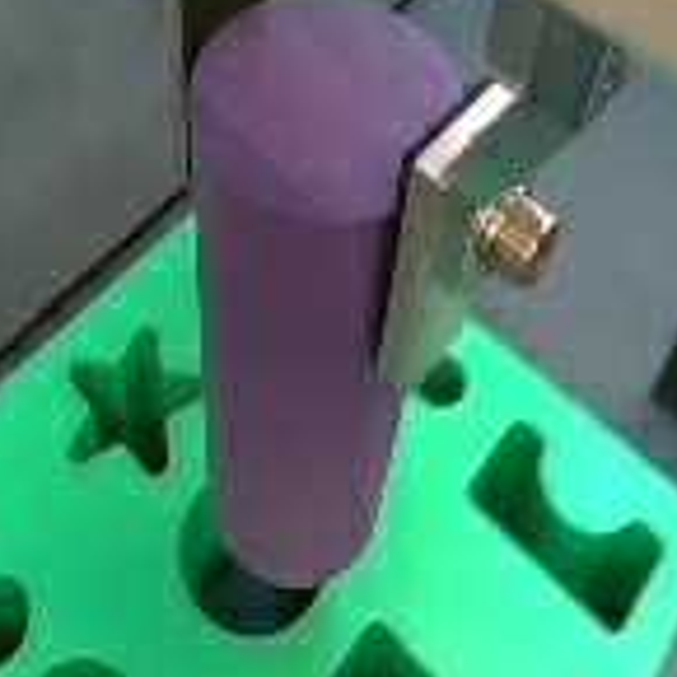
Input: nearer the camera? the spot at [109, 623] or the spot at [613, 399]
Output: spot at [109, 623]
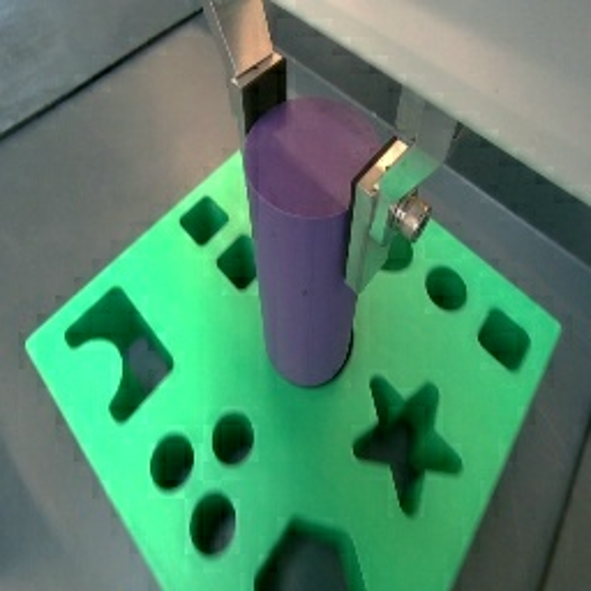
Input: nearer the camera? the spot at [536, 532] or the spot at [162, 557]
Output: spot at [162, 557]
